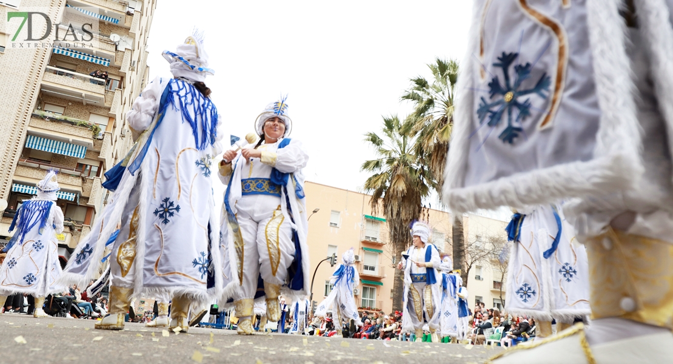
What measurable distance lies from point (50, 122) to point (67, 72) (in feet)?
11.0

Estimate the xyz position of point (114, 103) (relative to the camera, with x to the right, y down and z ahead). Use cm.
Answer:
(-1376, -488, 2970)

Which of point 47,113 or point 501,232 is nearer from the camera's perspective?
point 47,113

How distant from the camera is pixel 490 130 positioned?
1456 millimetres

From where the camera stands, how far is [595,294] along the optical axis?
4.35 ft

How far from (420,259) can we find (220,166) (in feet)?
17.1

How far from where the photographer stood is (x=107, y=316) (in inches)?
138

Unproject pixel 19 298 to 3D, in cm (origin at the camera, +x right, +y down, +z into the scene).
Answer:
(-810, 296, 1220)

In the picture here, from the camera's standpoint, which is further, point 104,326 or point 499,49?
point 104,326

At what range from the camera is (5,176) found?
80.1ft

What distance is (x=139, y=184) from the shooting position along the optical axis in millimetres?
3814

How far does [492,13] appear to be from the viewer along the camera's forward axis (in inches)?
61.3

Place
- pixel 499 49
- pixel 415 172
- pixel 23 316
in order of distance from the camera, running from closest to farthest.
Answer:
pixel 499 49
pixel 23 316
pixel 415 172

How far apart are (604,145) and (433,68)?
16.9m

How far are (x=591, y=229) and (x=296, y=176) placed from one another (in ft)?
12.8

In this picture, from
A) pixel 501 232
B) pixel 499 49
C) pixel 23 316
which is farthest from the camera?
pixel 501 232

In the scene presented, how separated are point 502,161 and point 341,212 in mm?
36159

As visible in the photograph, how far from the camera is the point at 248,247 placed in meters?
4.64

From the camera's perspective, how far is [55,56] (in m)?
28.8

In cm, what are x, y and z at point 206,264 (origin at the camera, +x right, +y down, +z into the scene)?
(-104, 66, 383)

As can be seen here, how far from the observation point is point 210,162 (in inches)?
167

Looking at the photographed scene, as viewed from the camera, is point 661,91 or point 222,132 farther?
point 222,132

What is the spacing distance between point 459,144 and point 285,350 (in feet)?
5.31
